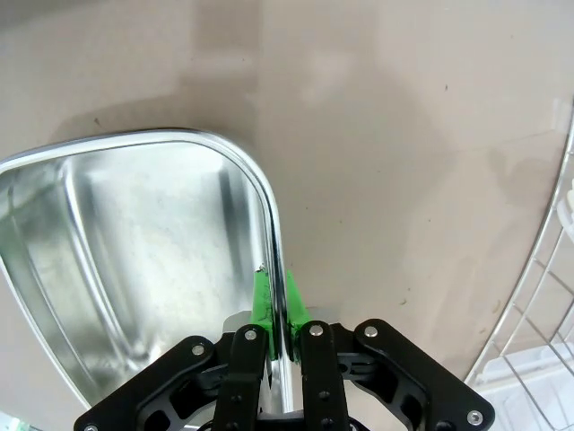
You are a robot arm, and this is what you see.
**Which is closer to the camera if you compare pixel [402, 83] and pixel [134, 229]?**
Pixel [402, 83].

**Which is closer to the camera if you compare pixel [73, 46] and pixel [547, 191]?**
Pixel [73, 46].

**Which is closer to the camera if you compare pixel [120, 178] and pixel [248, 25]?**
Pixel [248, 25].

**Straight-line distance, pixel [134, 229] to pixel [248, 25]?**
11.6 cm.

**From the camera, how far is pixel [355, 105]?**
13.9 cm.

